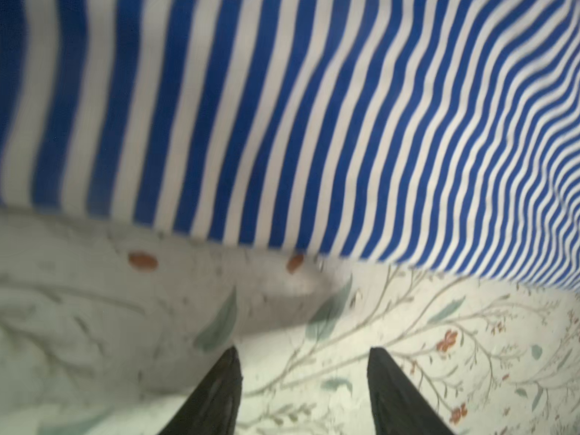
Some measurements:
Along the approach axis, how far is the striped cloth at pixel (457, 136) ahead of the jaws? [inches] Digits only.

1.8

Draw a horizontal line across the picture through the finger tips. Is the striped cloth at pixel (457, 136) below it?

no

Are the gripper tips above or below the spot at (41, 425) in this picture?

above

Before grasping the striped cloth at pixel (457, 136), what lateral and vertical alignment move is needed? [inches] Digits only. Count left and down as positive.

-2.5, -2.8

